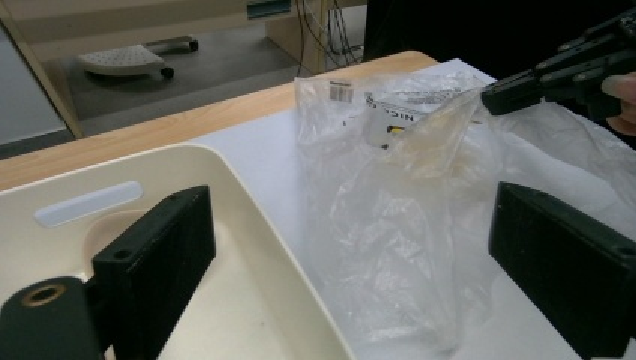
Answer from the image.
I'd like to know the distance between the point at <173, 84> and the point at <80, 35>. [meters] 0.54
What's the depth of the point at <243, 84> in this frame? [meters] 1.67
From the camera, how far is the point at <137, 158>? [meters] 0.24
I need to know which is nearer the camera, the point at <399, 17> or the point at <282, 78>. point at <399, 17>
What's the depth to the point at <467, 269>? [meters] 0.30
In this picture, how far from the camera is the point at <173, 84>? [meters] 1.63
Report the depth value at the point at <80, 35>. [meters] 1.09
